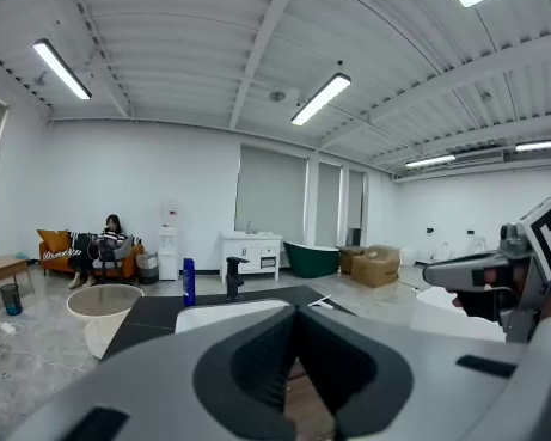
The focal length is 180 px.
More than 1 metre between the camera and pixel (135,183)? Yes or no?
=> yes
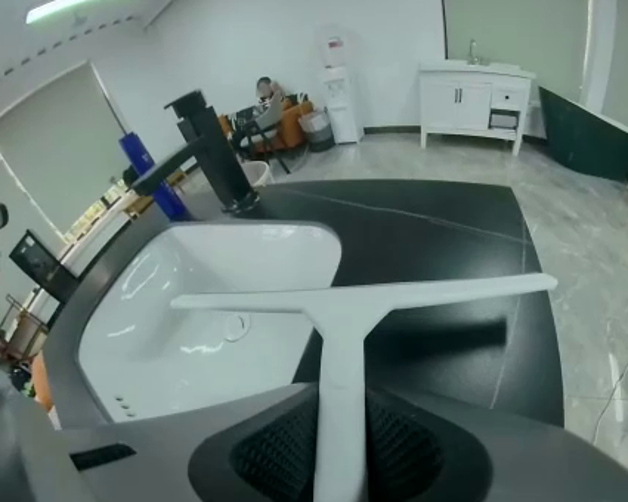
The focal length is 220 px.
More than 0.06 metres between the camera and pixel (401,332)? Yes or no?
=> yes
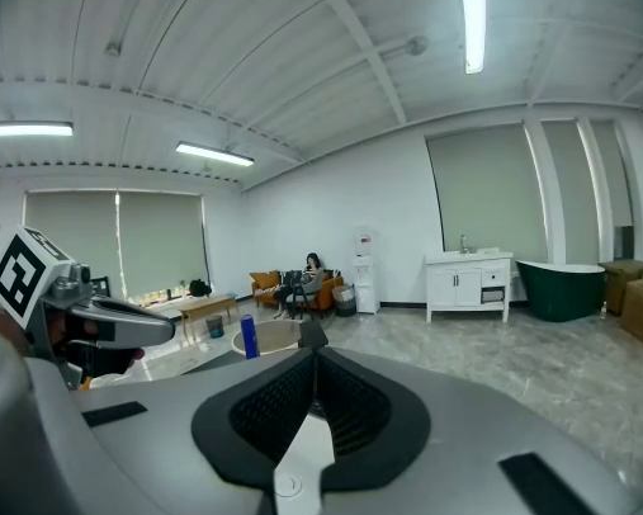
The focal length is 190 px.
More than 0.9 metres between the camera and pixel (490,234)? Yes or no?
=> yes
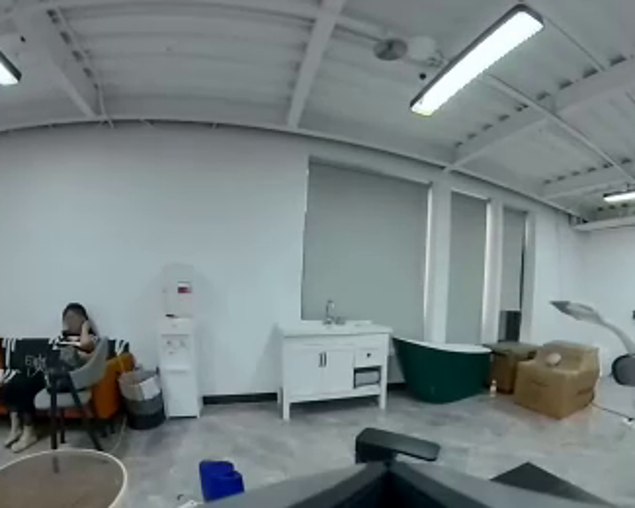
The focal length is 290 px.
More than 2 metres between the camera and pixel (442,208)? Yes or no?
=> yes
